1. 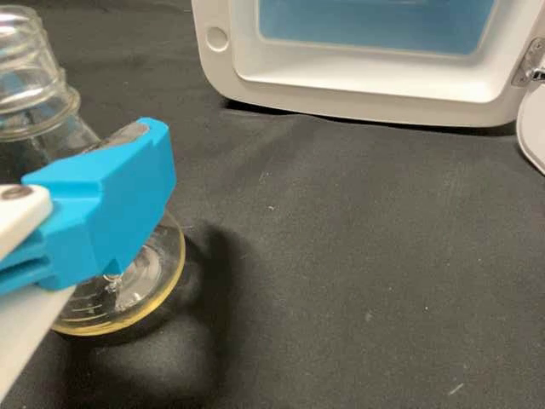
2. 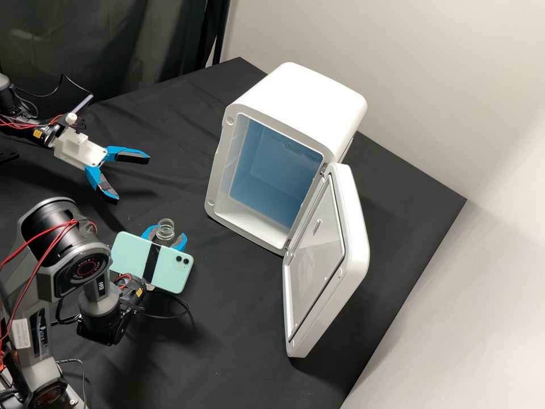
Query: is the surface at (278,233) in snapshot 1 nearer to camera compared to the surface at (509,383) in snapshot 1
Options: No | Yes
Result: No
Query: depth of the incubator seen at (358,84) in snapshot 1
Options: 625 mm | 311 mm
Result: 311 mm
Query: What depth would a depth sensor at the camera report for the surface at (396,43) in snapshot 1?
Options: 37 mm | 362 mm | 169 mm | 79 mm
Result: 362 mm
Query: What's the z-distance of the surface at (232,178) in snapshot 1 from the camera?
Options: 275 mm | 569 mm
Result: 275 mm
